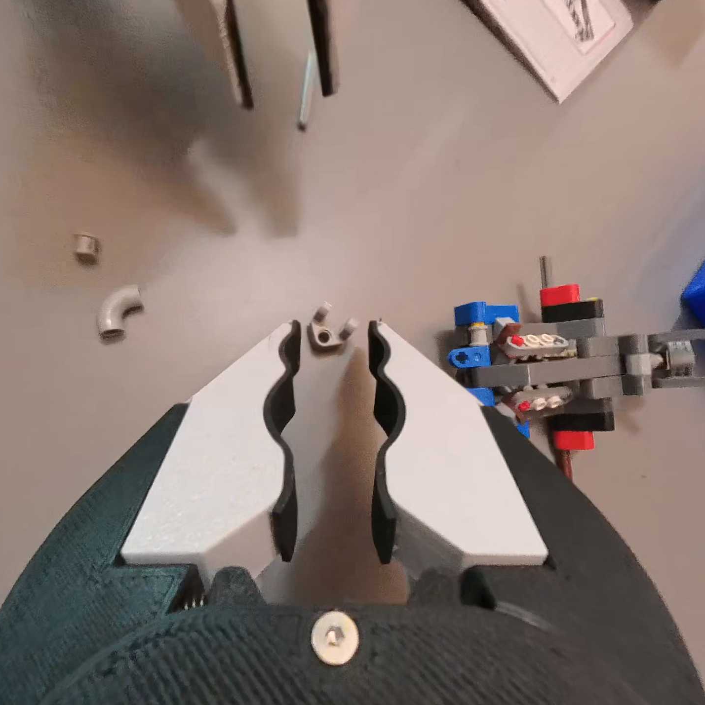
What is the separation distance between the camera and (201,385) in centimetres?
14.6

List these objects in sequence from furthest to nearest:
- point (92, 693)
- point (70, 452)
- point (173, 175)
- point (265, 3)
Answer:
point (265, 3)
point (173, 175)
point (70, 452)
point (92, 693)

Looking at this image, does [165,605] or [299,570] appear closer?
[165,605]

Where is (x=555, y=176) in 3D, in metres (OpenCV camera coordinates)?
(0.110, -0.095, 0.225)

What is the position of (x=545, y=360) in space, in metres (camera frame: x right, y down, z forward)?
(0.083, 0.004, 0.176)

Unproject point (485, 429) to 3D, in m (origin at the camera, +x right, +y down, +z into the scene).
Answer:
(0.029, 0.017, 0.088)

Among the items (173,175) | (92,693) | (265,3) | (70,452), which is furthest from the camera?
(265,3)

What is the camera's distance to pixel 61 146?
0.486 ft

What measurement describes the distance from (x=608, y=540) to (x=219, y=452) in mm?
71

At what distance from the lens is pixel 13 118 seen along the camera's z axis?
14.5 cm

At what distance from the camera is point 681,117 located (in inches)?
10.60

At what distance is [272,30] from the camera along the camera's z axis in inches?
7.43

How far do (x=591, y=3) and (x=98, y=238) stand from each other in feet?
1.053

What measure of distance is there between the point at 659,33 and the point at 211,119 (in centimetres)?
31.1

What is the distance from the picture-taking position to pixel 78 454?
5.06 inches

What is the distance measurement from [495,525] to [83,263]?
6.14 inches

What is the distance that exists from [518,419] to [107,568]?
0.465ft

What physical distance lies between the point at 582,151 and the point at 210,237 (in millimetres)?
214

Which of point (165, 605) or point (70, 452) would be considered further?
point (70, 452)

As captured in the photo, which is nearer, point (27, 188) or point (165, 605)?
point (165, 605)

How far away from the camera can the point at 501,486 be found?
7.5 cm

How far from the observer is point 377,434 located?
16.3 cm

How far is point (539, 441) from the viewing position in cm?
18.5
